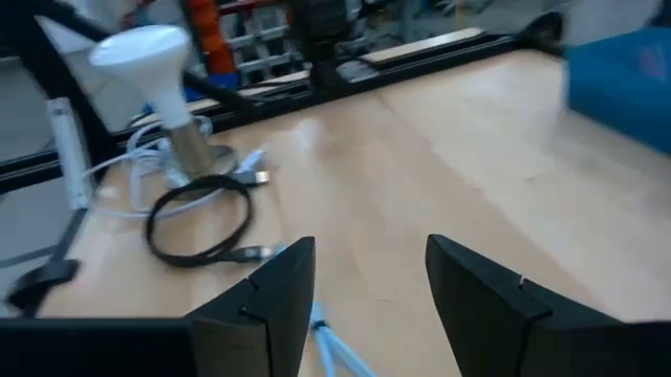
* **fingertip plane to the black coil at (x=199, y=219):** 24 centimeters
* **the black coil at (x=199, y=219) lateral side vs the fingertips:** left
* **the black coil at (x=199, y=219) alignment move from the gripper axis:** left by 16 centimeters; down by 11 centimeters
